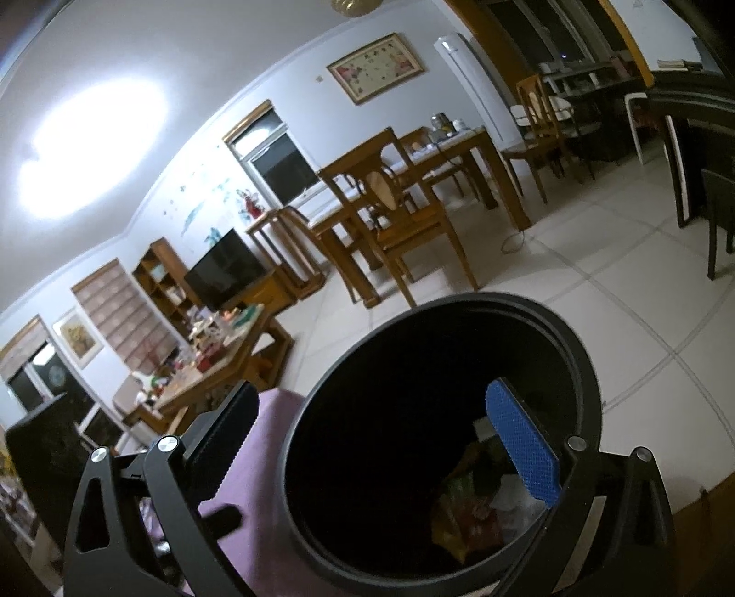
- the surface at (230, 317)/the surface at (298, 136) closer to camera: surface at (230, 317)
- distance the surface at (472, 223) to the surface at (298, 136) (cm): 239
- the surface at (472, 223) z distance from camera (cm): 240
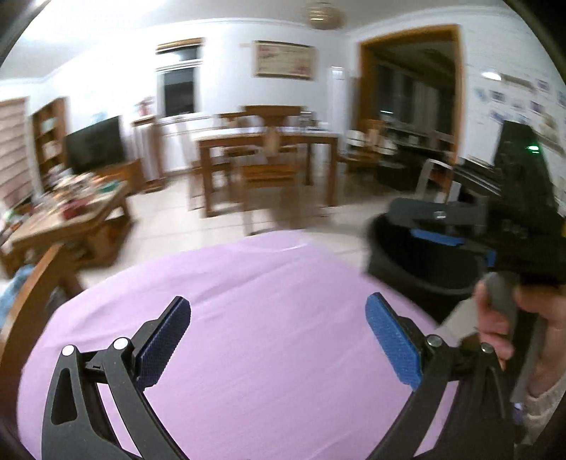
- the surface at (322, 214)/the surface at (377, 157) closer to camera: surface at (322, 214)
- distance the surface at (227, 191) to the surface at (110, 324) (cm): 259
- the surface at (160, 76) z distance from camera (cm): 243
